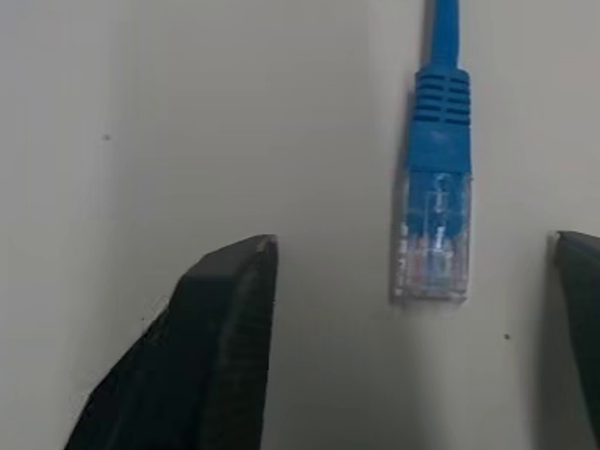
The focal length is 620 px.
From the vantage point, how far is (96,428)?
0.221 feet

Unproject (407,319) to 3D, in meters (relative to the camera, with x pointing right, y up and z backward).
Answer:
(0.017, -0.015, -0.099)

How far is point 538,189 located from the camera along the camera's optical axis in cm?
10.0

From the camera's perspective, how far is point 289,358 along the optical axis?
99 millimetres

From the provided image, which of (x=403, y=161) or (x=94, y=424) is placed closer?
(x=94, y=424)

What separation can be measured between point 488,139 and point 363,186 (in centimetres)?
2.3

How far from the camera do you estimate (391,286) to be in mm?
100

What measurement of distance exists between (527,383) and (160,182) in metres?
0.070

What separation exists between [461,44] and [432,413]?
64mm

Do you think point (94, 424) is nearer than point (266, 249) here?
Yes

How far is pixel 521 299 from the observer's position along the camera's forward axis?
97 millimetres

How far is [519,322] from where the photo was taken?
3.78 inches

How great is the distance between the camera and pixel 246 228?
0.349 feet

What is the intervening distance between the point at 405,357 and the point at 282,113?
47 millimetres

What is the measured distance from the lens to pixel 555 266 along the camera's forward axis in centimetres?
9.7

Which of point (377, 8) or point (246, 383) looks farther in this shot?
point (377, 8)

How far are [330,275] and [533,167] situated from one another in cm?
3.9

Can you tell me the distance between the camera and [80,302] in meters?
0.107

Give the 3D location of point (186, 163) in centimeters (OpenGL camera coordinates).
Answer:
(-2.0, 1.1, -11.1)

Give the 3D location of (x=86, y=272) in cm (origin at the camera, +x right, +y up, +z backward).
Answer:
(-3.6, -0.8, -10.9)

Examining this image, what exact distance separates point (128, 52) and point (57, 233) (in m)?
0.036
